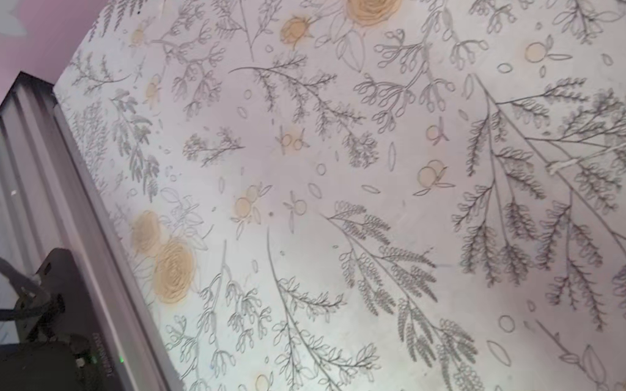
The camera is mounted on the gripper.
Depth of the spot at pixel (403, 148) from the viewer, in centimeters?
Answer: 20.3
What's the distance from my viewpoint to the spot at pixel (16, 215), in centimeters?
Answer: 40.0
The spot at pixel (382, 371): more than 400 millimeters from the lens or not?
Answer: No.
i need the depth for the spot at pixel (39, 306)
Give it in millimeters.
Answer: 310
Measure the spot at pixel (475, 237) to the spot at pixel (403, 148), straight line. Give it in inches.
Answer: 2.1
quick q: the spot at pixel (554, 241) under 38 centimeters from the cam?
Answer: Yes.
